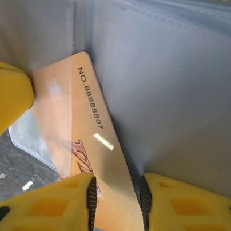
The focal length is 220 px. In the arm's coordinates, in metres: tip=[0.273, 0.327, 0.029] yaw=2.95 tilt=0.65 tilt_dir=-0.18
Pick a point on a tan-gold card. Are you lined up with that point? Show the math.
Tan-gold card: pixel (83, 117)
Spot straight below the gripper: (122, 178)
Offset right in the picture ≈ -0.022 m
Offset up in the picture ≈ 0.022 m
Picture right, in the arm's axes = (cos(yaw), sin(yaw)) = (cos(2.95), sin(2.95)) = (-0.982, 0.190)
Picture up, in the arm's axes = (-sin(yaw), cos(yaw)) = (-0.190, -0.982)
Move = offset right × picture right + offset up × picture up = -0.022 × (-0.982, 0.190) + 0.022 × (-0.190, -0.982) = (0.017, -0.026) m
New position = tip + move = (0.273, 0.327) + (0.017, -0.026) = (0.290, 0.301) m
Distance to move = √(0.017² + (-0.026)²) = 0.031 m
Lined up (within 0.02 m)? 0.031 ≥ 0.02, so no
